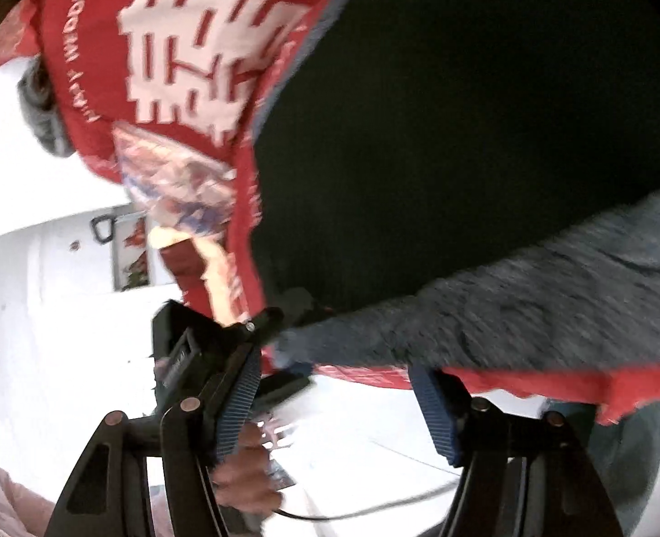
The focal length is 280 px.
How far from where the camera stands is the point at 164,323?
0.226 m

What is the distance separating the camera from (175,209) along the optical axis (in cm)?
64.3

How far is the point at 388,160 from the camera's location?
14.1cm

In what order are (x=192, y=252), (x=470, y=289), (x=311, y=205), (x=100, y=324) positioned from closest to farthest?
(x=470, y=289) < (x=311, y=205) < (x=192, y=252) < (x=100, y=324)

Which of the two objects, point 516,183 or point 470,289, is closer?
point 516,183

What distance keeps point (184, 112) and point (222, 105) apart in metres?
0.108

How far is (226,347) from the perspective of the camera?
0.176 m

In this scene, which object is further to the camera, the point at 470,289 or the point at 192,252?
the point at 192,252

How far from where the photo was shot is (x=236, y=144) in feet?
1.892

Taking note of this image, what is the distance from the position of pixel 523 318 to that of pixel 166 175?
70.7 cm

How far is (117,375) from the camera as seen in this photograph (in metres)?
2.122

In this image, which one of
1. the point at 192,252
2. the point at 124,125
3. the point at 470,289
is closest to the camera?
the point at 470,289

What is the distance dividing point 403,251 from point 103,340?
323.8cm

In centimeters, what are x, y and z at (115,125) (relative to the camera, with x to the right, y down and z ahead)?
(-51.2, -34.8, 45.6)

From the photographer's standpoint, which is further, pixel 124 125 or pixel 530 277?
pixel 124 125

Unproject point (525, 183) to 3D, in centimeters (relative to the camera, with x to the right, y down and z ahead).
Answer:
(7.2, -3.2, 8.2)

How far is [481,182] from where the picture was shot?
9.8 centimetres

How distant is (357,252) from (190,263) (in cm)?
77.1

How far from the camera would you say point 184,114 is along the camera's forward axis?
49.5 centimetres

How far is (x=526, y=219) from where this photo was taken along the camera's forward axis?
0.279 ft

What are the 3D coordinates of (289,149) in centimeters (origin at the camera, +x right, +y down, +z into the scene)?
(-3.9, -11.6, 25.3)

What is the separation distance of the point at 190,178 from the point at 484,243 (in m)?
0.650

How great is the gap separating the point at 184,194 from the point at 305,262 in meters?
0.522
